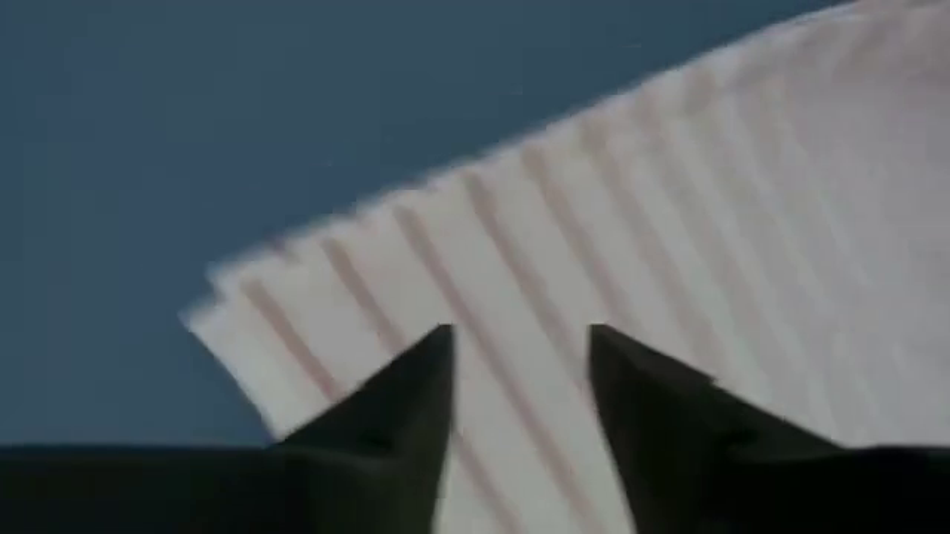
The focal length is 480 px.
Input: What's the distance from the claw tips to the red-striped white towel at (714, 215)? Report lengths in inches.
Output: Approximately 7.9 inches.
